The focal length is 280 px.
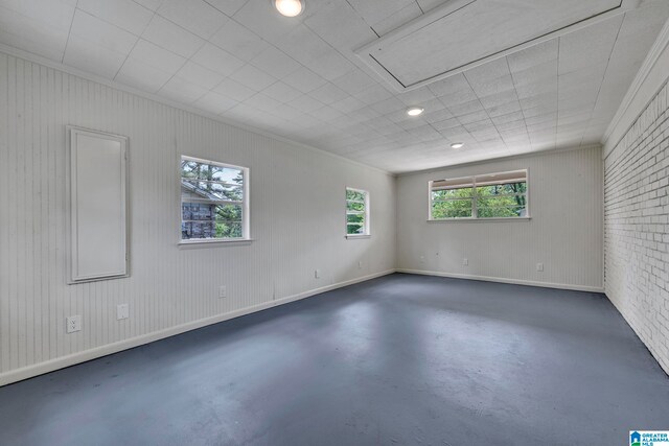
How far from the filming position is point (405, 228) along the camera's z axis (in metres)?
7.38

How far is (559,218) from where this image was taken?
5.35 m

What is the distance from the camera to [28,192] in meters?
2.32

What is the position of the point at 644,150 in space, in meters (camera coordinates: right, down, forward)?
(3.08, -0.72, 2.80)

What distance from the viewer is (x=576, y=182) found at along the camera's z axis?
519 cm

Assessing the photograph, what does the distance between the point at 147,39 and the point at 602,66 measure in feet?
12.4

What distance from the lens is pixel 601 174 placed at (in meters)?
4.96

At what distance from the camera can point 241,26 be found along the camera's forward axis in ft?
6.53

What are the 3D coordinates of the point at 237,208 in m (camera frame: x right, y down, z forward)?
(-1.36, -0.21, 3.96)

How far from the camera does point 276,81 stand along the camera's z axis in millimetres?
2750

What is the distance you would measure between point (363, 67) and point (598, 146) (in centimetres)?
511

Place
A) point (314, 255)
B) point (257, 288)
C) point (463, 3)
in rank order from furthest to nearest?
point (314, 255) > point (257, 288) > point (463, 3)

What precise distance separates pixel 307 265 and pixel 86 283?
2960 millimetres

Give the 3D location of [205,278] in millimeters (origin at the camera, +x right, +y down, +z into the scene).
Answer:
(-1597, 685, 3480)

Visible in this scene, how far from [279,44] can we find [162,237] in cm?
234

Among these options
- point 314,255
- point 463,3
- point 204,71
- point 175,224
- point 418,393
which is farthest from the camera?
point 314,255

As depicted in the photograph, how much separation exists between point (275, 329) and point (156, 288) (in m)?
1.38

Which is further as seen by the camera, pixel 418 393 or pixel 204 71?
pixel 204 71

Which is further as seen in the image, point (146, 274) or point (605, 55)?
point (146, 274)

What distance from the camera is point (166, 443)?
160 centimetres

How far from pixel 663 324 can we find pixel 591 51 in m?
2.35

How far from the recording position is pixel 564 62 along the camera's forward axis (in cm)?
242

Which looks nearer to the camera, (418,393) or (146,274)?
(418,393)
